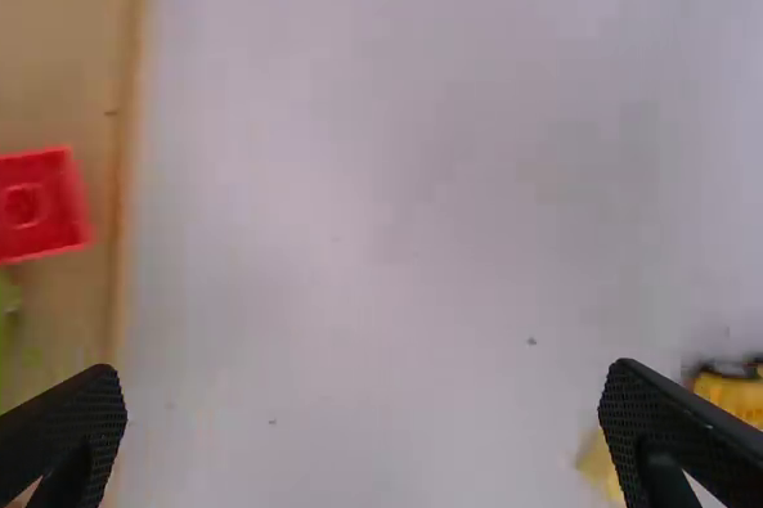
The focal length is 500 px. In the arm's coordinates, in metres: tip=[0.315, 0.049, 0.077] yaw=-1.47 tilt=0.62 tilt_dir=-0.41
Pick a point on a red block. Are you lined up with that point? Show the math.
Red block: pixel (21, 206)
Spot straight below the gripper: (272, 315)
Gap right in the picture ≈ -0.080 m
Gap up in the picture ≈ 0.040 m
Picture right, in the arm's axes = (cos(yaw), sin(yaw)) = (cos(-1.47), sin(-1.47)) = (0.101, -0.995)
Picture up, in the arm's axes = (-sin(yaw), cos(yaw)) = (0.995, 0.101)
Move = gap right × picture right + gap up × picture up = -0.080 × (0.101, -0.995) + 0.040 × (0.995, 0.101) = (0.032, 0.084) m
Goal = tip + move = (0.315, 0.049) + (0.032, 0.084) = (0.347, 0.133) m
Distance to move = √(0.032² + 0.084²) = 0.090 m
Lined up (within 0.02 m)? 0.090 ≥ 0.02, so no
